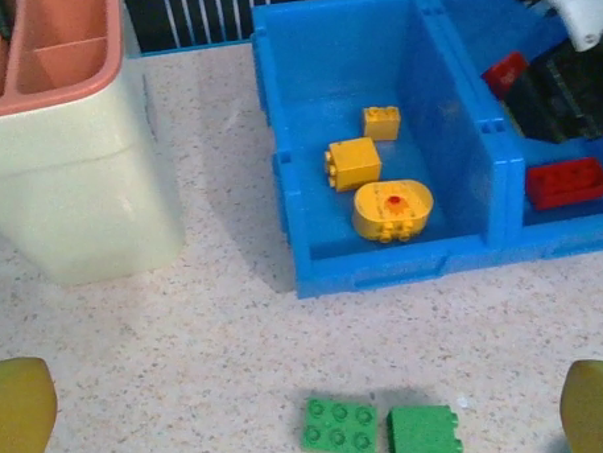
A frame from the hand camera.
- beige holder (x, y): x=49, y=160
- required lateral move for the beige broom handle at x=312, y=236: Beige broom handle not visible
